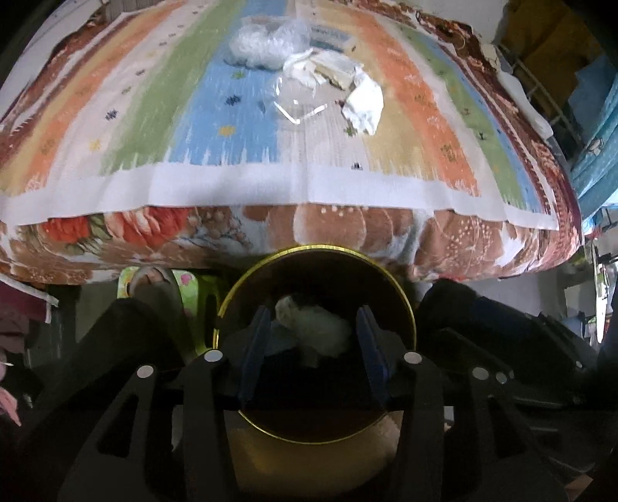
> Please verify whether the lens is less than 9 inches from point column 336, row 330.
no
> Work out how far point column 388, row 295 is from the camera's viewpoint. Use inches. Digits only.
12.0
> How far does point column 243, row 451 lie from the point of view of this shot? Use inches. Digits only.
9.1
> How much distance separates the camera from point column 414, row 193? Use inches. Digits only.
10.4
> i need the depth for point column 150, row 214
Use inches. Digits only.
7.8
